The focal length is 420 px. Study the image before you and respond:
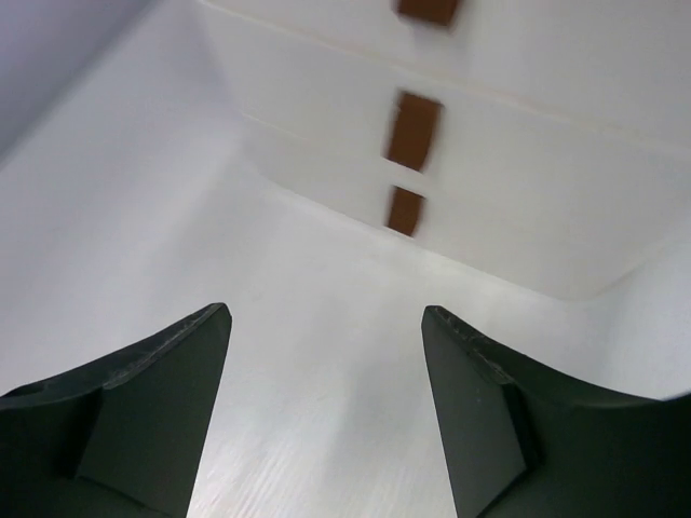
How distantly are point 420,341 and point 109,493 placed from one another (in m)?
0.232

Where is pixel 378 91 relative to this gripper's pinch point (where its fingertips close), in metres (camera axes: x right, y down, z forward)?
(0.023, -0.102, 0.054)

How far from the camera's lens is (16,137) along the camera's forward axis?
390 millimetres

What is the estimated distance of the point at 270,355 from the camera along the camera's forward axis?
0.291m

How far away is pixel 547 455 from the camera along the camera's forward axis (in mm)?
60

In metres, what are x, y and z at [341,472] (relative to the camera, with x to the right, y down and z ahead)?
(0.000, 0.127, 0.259)

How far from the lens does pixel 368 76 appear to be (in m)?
0.198

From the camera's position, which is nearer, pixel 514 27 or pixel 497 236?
pixel 514 27

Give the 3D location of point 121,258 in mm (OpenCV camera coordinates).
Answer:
(-172, -6, 328)

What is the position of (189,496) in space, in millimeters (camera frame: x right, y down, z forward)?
(-42, 63, 114)

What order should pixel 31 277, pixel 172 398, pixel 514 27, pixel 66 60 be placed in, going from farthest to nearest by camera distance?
pixel 66 60
pixel 31 277
pixel 514 27
pixel 172 398

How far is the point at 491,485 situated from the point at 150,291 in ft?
0.955

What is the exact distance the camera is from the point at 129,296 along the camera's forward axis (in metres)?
0.315

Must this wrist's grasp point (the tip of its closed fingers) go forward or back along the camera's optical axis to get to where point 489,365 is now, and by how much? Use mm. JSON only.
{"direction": "back", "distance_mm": 60}

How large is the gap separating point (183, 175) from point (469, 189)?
0.788 feet

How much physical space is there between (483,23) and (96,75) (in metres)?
0.407

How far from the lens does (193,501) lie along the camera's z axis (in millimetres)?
257

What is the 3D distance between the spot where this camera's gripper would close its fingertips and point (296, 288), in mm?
161

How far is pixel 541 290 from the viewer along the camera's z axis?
0.292 metres

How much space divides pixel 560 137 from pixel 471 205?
7.4cm

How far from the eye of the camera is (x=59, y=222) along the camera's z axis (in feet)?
1.134

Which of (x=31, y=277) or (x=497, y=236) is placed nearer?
(x=497, y=236)

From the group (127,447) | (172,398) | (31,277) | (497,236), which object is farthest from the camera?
(31,277)

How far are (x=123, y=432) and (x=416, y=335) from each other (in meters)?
0.230

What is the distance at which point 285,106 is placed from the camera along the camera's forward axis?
25.0cm

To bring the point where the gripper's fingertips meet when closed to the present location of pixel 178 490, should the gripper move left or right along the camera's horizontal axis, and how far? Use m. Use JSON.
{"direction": "left", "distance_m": 0.036}

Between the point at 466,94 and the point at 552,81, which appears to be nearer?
the point at 552,81
